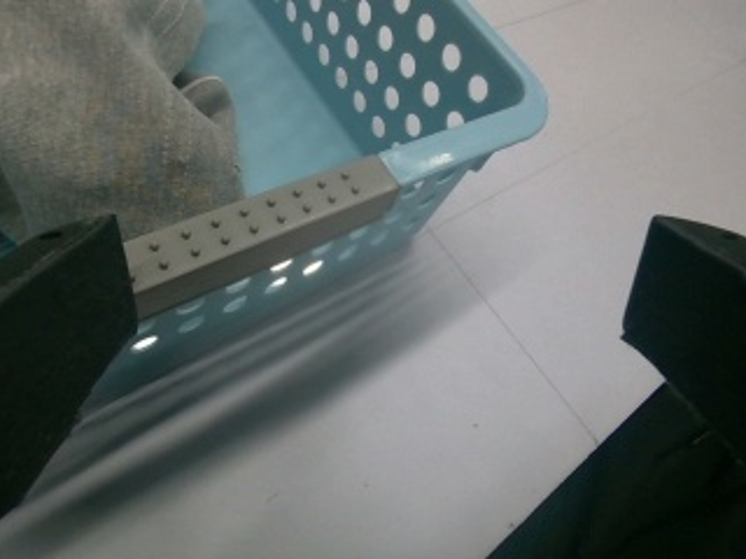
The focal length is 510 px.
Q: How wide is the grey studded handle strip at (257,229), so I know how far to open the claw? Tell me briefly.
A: Roughly 1.5 cm.
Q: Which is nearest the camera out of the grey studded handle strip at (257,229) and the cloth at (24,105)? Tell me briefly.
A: I'd say the grey studded handle strip.
